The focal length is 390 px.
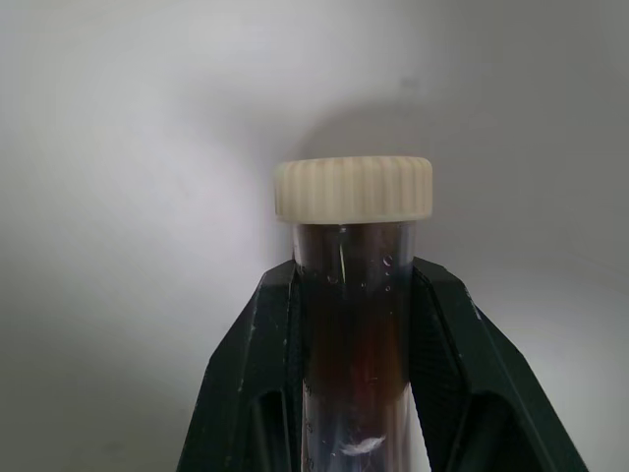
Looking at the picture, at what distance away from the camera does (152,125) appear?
0.10 m

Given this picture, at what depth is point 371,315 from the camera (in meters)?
0.08

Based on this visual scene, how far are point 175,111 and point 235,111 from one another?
0.01 metres

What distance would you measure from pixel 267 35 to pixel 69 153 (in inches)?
2.26

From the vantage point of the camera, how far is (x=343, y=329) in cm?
7.8

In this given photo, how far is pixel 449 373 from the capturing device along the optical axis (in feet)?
0.21

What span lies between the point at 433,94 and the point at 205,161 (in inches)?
2.31

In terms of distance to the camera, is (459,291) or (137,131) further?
(137,131)

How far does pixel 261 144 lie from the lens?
96mm

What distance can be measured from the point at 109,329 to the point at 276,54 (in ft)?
0.27

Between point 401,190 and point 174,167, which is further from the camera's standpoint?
point 174,167

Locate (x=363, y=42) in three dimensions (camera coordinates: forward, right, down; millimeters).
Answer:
(92, 13, -46)

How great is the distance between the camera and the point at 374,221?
73mm

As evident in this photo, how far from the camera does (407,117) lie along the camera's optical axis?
9.5 centimetres

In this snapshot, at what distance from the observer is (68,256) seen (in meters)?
0.10

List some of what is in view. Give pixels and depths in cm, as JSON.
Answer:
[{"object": "dark brown tube", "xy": [350, 333], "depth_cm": 7.8}]

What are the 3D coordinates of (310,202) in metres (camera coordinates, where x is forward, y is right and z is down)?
(0.074, 0.000, -0.006)
